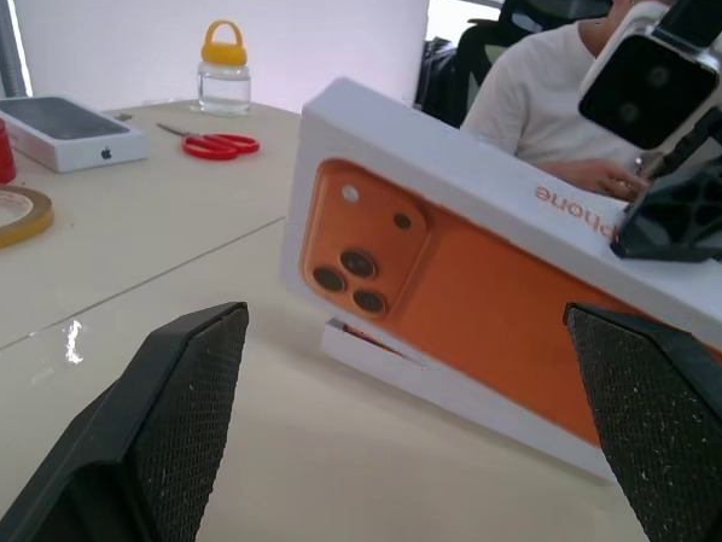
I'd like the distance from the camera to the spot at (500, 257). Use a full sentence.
The spot at (500, 257) has a depth from the camera of 159 millimetres.
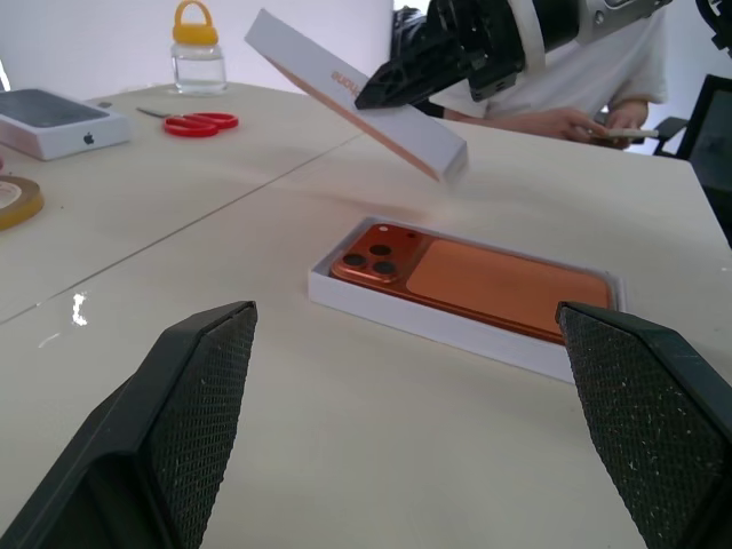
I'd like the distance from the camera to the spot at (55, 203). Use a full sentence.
The spot at (55, 203) has a depth from the camera of 359 millimetres.
